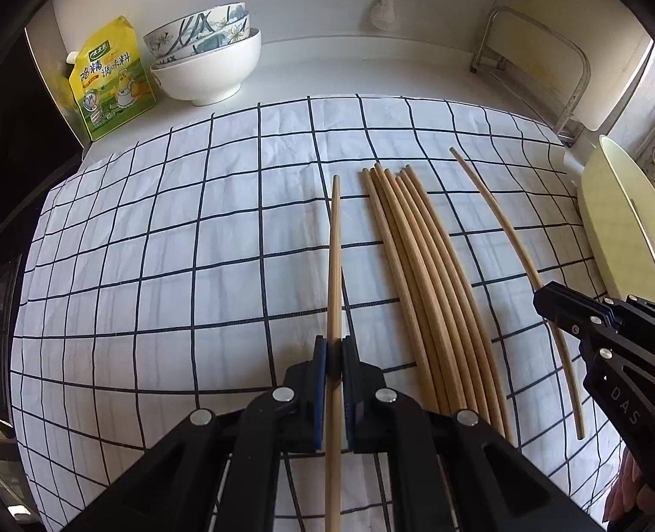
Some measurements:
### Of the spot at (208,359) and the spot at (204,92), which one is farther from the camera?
spot at (204,92)

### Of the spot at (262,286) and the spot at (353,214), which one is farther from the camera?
spot at (353,214)

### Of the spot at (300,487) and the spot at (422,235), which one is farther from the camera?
spot at (422,235)

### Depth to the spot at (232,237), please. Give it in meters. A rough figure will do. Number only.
0.17

